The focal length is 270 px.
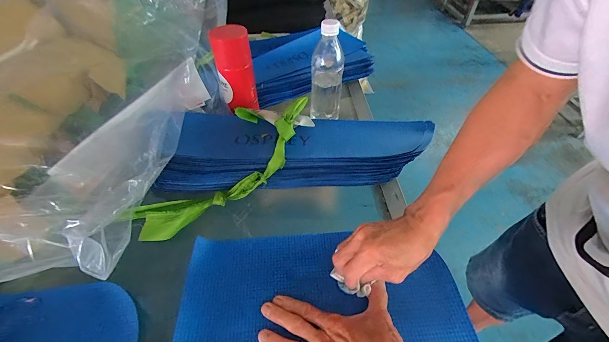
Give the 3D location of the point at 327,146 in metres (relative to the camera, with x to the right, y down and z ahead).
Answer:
(0.037, -0.040, 0.445)

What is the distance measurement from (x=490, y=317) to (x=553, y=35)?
2.305ft

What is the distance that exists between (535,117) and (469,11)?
7.577ft

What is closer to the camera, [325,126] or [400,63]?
[325,126]

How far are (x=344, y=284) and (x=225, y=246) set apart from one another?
0.575ft

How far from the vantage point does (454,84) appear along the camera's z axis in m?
1.915

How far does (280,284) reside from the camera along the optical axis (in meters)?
0.374

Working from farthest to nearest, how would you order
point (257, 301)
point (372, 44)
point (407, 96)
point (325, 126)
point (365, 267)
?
point (372, 44) → point (407, 96) → point (325, 126) → point (257, 301) → point (365, 267)

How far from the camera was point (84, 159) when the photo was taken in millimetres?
367

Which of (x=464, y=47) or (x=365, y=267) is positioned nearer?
(x=365, y=267)

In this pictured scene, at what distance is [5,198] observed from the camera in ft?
1.094

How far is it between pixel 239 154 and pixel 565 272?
0.511 m

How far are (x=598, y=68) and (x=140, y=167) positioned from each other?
0.490 m

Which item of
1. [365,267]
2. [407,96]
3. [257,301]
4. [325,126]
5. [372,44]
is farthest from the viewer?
[372,44]

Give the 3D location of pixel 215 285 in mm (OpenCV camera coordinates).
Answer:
(-120, 153, 368)

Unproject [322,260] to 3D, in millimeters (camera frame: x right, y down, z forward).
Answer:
(25, 128, 393)

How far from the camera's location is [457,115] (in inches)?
70.34

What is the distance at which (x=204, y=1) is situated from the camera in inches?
21.57

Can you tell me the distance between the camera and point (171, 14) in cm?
54.1

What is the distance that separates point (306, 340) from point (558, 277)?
0.406 metres

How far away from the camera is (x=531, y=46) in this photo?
283 mm

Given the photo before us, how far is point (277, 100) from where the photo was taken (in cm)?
63.6

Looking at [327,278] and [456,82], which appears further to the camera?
[456,82]
